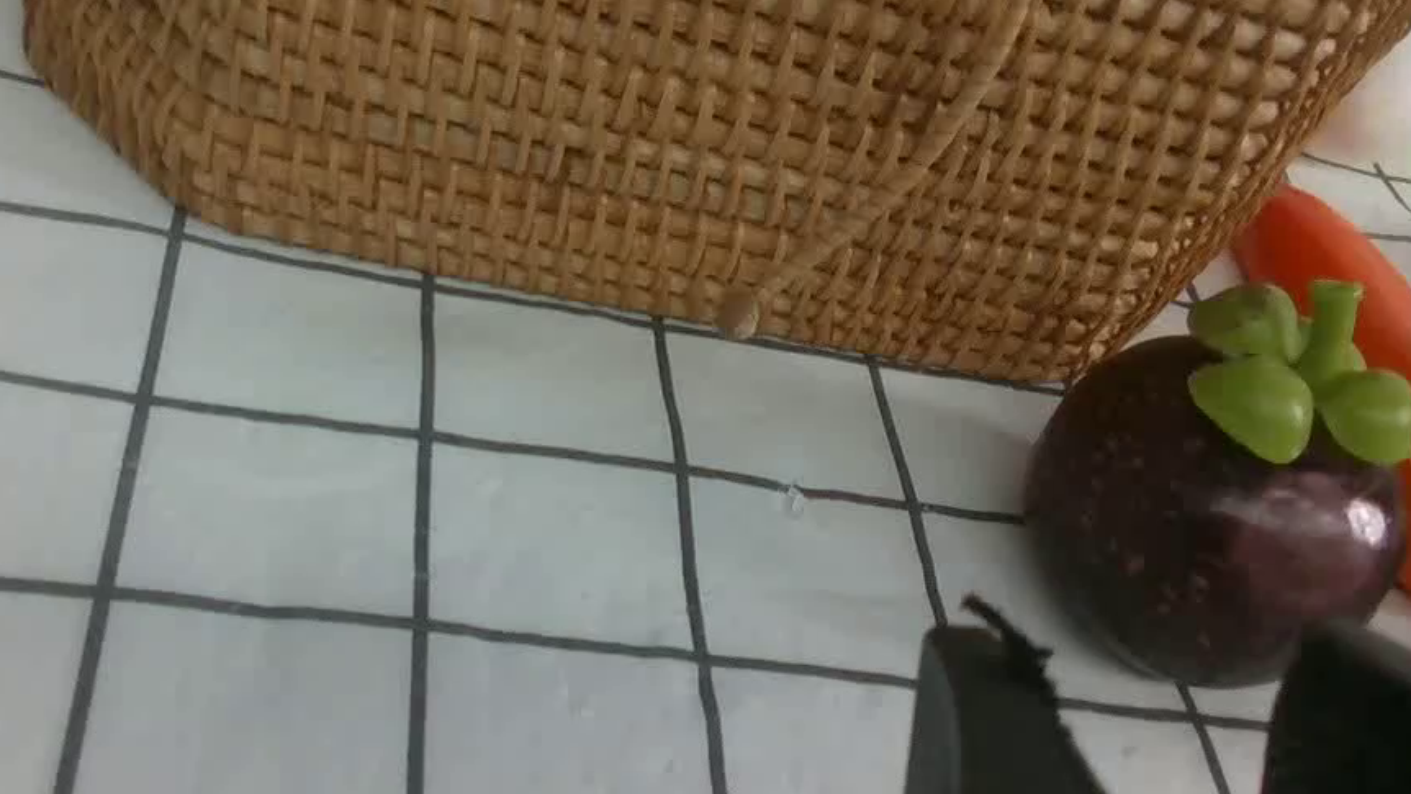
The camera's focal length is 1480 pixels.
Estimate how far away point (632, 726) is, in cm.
23.4
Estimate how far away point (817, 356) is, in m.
0.312
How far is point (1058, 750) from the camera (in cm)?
9.6
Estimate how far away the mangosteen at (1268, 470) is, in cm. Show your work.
Physical size ≈ 6.7 cm
Opposite edges: (1062, 594), (1409, 386)
Size in pixels = √((1409 - 1062)² + (594 - 386)²) = 405 px
Depth = focal length × physical size / size in pixels = 1480 × 6.7 / 405 = 24.5 cm
